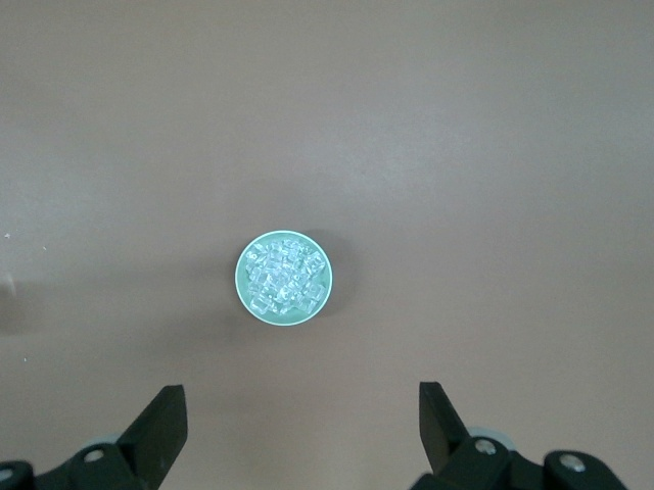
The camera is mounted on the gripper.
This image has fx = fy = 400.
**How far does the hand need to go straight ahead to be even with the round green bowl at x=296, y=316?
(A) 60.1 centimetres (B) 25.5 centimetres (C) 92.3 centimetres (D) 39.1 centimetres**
(D) 39.1 centimetres

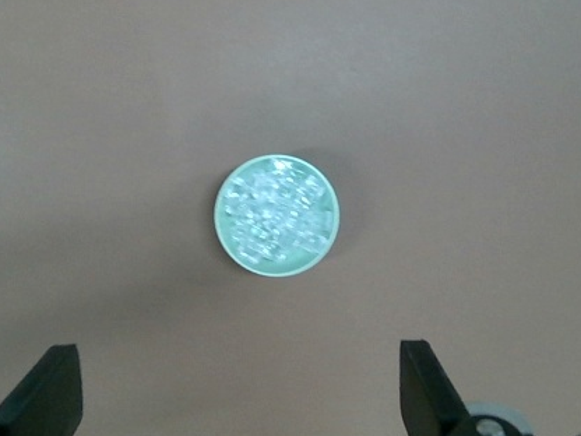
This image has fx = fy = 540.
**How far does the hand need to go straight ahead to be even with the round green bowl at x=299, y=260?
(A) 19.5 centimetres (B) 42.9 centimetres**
(B) 42.9 centimetres

